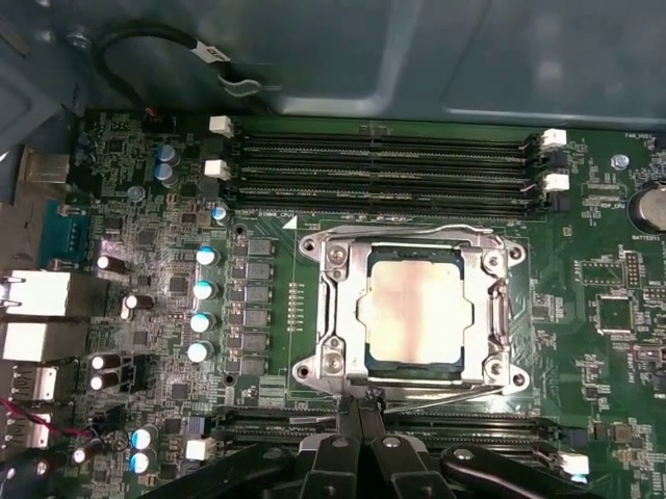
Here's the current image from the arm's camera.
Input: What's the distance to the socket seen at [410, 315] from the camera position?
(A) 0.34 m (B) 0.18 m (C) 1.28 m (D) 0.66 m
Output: (B)
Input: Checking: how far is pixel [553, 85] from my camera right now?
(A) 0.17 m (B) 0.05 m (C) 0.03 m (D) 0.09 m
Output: (A)
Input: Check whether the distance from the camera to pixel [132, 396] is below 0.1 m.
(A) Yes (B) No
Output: (B)
